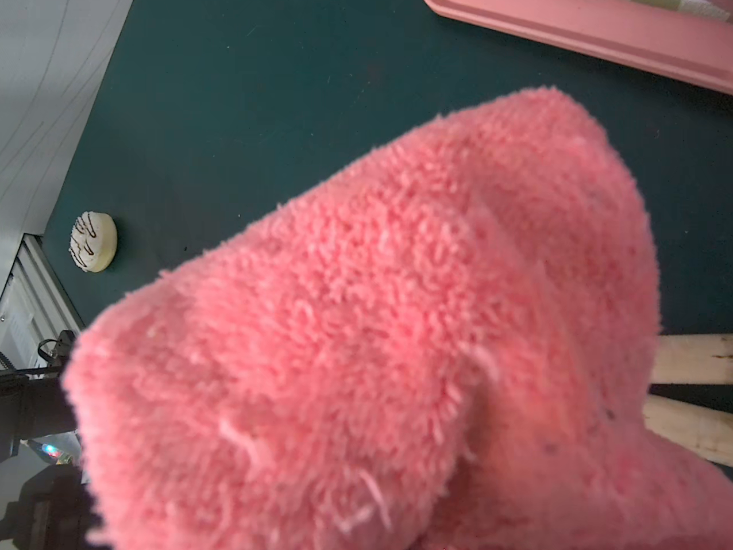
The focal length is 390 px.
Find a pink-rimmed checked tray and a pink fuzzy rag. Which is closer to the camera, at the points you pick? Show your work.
Pink-rimmed checked tray: at (711, 53), depth ≈ 20.6 cm
Pink fuzzy rag: at (370, 388), depth ≈ 5.3 cm
Depths: 5.3 < 20.6
Closer: pink fuzzy rag
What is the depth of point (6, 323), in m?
0.62
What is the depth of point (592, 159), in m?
0.07
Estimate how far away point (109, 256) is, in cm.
47.8
